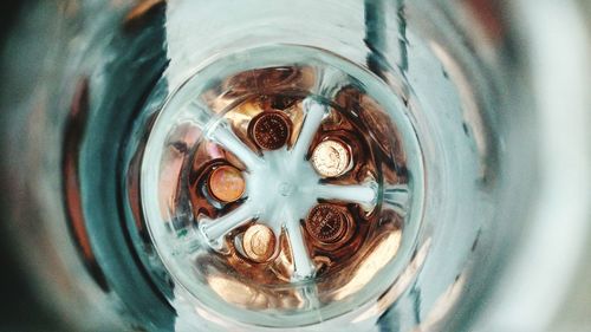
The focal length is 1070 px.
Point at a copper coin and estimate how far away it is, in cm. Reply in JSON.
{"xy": [271, 130], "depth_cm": 52.2}
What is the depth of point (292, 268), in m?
0.506
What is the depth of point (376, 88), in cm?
48.1
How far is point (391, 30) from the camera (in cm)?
45.3
